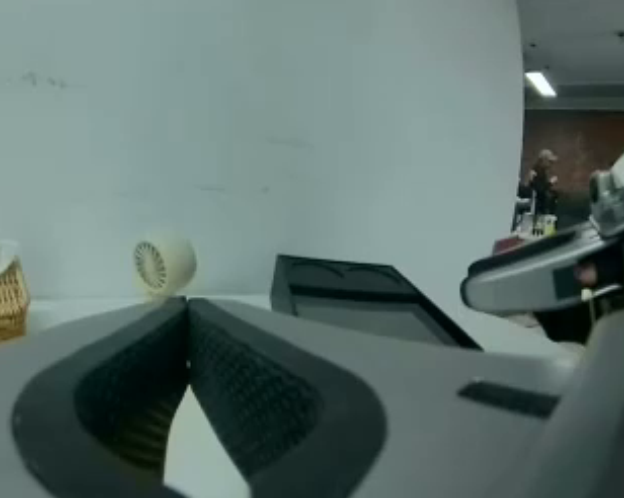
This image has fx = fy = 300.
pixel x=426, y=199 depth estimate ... 87.5cm
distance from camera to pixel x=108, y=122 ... 31.2cm
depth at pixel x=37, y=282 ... 32.2cm
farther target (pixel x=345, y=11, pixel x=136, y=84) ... pixel x=345, y=11
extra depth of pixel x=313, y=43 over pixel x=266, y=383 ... 40.3cm
